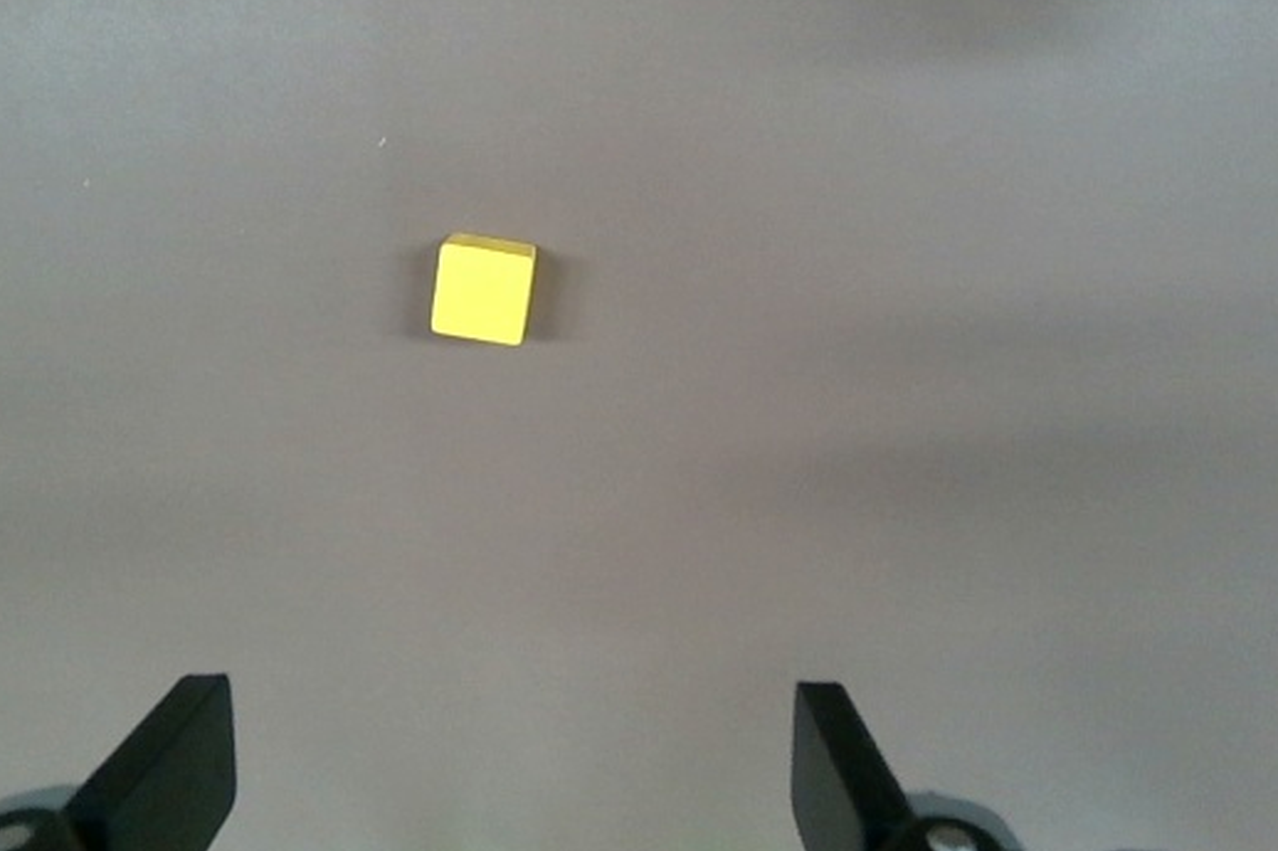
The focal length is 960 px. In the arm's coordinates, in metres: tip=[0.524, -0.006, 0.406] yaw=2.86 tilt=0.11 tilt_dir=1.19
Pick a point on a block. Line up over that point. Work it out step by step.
Block: at (484, 275)
Going straight down, the gripper lands at: (567, 307)
Offset right in the picture ≈ -0.042 m
Offset up in the picture ≈ 0.026 m
Picture right, in the arm's axes = (cos(yaw), sin(yaw)) = (cos(2.86), sin(2.86)) = (-0.961, 0.278)
Picture up, in the arm's axes = (-sin(yaw), cos(yaw)) = (-0.278, -0.961)
Move = offset right · picture right + offset up · picture up = -0.042 · (-0.961, 0.278) + 0.026 · (-0.278, -0.961) = (0.033, -0.037) m
Goal = tip + move = (0.524, -0.006) + (0.033, -0.037) = (0.557, -0.043) m
Length of the move = √(0.033² + (-0.037)²) = 0.050 m
Lined up to begin with (within 0.02 m)? 0.050 ≥ 0.02, so no
